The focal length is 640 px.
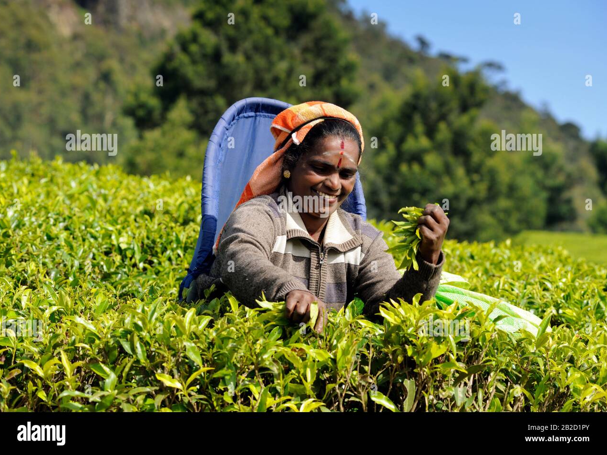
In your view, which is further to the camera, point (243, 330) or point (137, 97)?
point (137, 97)

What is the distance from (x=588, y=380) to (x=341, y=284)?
99 cm

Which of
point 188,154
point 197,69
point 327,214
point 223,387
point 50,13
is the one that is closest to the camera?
point 223,387

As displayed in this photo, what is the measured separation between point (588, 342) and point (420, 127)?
19361 mm

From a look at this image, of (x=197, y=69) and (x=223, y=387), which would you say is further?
(x=197, y=69)

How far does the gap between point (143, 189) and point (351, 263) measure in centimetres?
337

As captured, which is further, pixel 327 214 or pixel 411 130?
pixel 411 130

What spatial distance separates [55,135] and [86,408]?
53.2 m

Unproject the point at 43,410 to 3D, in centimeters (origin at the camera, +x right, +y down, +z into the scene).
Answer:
(-78, 55, 191)

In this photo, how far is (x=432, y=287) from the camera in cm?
234

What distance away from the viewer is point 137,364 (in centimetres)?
190

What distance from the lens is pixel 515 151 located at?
30.7 m

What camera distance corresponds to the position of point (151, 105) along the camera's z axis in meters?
24.3

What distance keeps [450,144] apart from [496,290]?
18.5 meters

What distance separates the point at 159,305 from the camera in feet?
6.89

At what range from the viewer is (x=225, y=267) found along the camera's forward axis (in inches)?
91.8

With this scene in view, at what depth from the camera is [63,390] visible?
190 centimetres

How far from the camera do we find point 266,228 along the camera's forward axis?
2477mm

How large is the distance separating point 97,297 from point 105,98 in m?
54.5

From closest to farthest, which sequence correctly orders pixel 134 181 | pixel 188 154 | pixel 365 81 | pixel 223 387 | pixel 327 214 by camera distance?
pixel 223 387 → pixel 327 214 → pixel 134 181 → pixel 188 154 → pixel 365 81

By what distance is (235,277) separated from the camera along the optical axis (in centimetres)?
228

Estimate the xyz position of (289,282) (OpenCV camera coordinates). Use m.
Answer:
(-0.05, 0.18, 2.11)

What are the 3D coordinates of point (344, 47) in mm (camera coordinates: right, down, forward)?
(1593, -7067, 25001)
